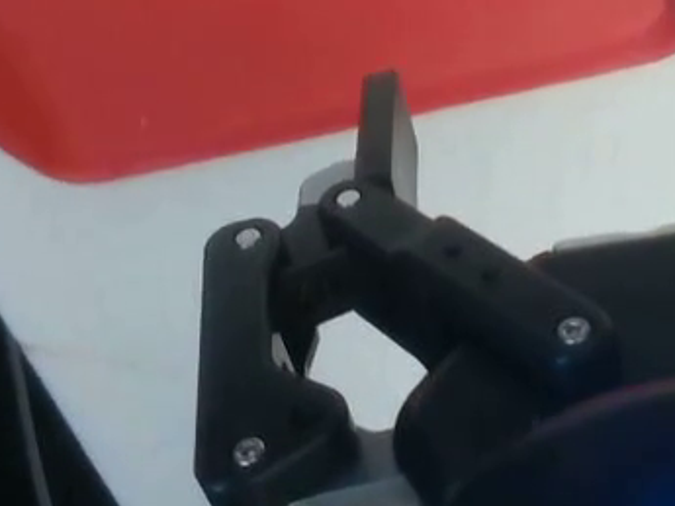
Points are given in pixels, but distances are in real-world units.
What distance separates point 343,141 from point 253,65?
6.7cm

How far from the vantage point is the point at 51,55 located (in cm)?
59.9

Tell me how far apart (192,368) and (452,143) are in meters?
0.250

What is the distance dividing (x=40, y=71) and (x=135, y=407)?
0.924 ft

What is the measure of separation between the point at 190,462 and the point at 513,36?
1.379 feet

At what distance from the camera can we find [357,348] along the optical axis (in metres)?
0.764

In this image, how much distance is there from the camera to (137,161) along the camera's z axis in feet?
2.098

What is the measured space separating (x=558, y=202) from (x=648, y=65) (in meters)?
0.103

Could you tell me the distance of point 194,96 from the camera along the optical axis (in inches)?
24.22

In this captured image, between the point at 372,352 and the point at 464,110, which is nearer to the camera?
the point at 464,110

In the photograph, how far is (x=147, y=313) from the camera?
0.741 m

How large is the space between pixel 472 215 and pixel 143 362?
0.242 m

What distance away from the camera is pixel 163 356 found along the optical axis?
77.2cm

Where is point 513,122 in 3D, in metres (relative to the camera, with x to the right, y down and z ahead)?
(0.093, -0.070, 0.623)

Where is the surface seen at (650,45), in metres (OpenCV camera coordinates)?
(0.155, -0.103, 0.578)

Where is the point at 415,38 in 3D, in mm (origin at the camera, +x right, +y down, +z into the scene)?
(38, -106, 583)

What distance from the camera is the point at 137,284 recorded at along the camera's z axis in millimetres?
722

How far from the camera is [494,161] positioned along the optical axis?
64.4 centimetres

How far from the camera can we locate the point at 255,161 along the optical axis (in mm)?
649
